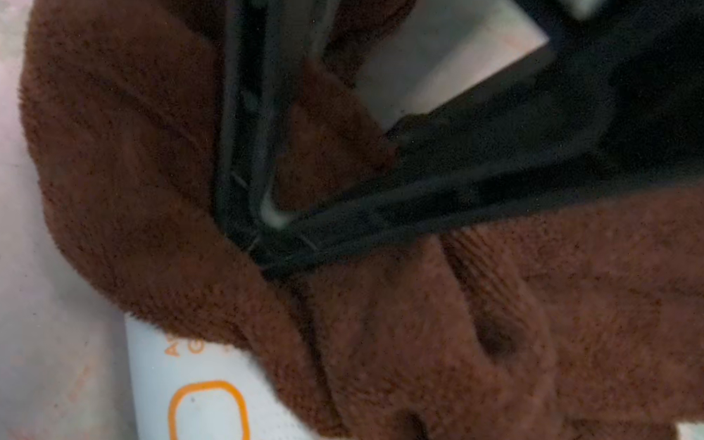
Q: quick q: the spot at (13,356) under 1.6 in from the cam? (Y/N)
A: N.
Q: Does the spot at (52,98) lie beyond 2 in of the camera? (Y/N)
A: Y.
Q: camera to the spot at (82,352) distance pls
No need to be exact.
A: I'd say 4 in.
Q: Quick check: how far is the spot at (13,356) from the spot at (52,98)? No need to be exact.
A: About 2 in, straight-line.
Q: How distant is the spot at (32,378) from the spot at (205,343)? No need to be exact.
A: They're about 2 in apart.
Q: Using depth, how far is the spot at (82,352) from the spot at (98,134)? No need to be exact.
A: 2 in or so.
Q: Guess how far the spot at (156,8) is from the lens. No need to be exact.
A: 3 in, roughly.
